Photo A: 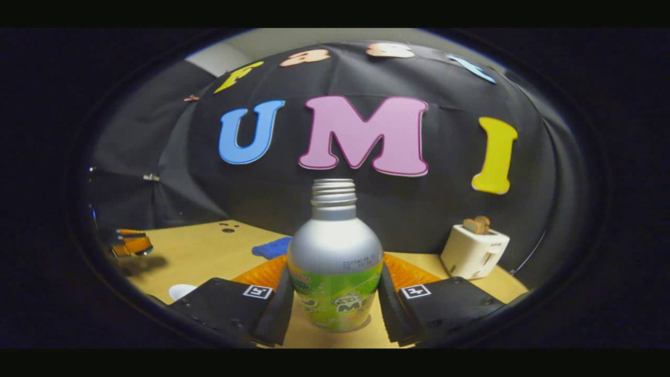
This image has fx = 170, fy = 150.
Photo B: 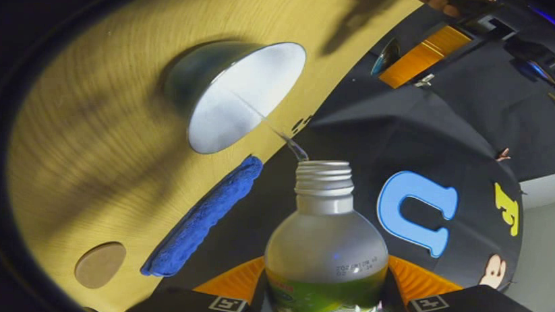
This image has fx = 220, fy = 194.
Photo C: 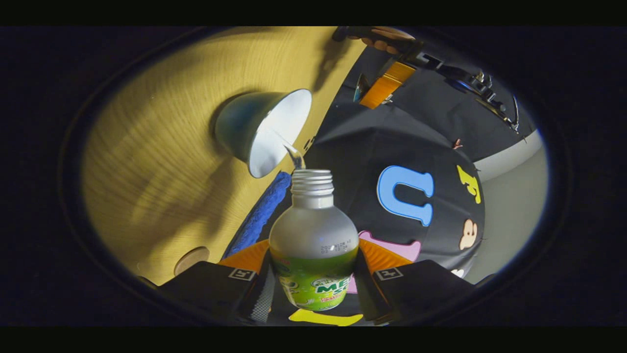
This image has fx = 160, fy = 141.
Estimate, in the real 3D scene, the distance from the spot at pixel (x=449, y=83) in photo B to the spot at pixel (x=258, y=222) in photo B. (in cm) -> 78.6 cm
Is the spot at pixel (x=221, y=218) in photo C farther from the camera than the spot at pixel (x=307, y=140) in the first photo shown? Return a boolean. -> false
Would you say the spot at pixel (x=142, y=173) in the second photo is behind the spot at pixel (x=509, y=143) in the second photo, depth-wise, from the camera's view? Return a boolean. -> false
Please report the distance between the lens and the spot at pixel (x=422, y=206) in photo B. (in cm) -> 51.2 cm
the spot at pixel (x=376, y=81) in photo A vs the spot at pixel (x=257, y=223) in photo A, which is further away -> the spot at pixel (x=257, y=223) in photo A
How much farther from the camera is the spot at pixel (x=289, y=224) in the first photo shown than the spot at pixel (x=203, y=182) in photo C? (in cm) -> 47.1 cm
